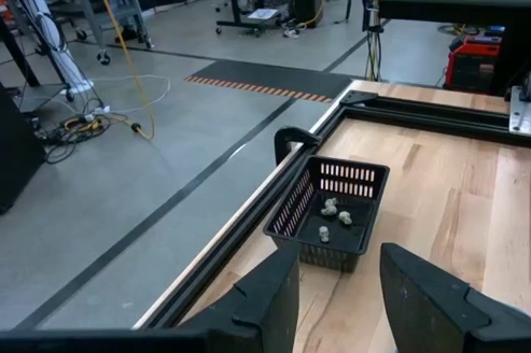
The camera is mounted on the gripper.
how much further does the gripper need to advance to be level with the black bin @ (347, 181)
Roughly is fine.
36 centimeters
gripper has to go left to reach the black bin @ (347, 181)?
No
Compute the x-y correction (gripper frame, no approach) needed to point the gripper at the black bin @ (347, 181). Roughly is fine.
4 centimeters to the right, 9 centimeters down
